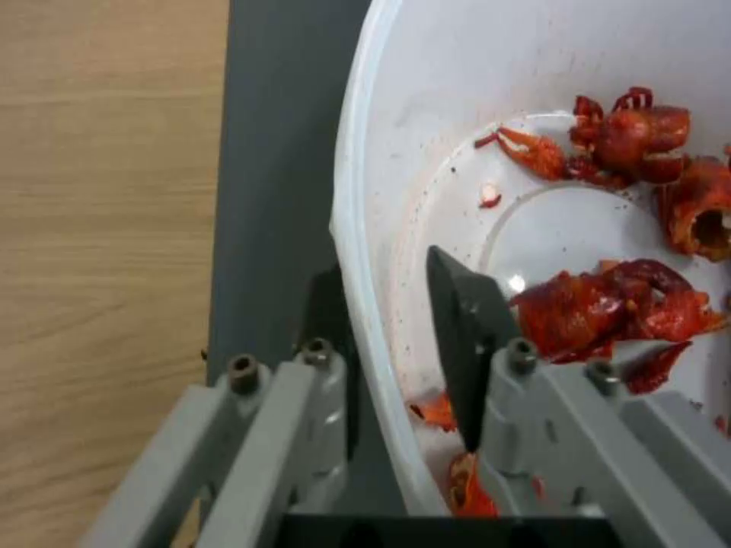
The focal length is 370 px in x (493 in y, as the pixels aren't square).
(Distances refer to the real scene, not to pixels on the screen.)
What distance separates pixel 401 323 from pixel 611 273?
0.093m

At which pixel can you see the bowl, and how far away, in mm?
(456,75), 165 mm

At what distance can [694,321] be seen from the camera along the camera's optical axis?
15.1 centimetres

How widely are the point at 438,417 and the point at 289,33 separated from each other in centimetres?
20.7

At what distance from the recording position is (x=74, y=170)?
208mm

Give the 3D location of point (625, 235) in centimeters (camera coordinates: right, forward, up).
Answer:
(13.0, 18.3, 1.5)

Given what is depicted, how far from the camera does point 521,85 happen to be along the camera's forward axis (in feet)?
0.595

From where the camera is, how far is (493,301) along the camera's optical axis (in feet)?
0.326

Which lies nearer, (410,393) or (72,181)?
(410,393)

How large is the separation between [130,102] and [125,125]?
0.014m

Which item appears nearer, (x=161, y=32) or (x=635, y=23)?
(x=635, y=23)

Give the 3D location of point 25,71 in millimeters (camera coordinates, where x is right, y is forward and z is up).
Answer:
(-217, 233, 97)

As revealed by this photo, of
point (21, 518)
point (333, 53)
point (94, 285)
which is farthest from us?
point (333, 53)

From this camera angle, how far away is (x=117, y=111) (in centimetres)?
22.3

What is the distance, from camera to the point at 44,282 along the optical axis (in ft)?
0.607

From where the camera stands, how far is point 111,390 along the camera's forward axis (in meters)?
0.168

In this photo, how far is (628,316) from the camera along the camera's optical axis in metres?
0.148

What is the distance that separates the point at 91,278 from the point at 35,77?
0.127 metres
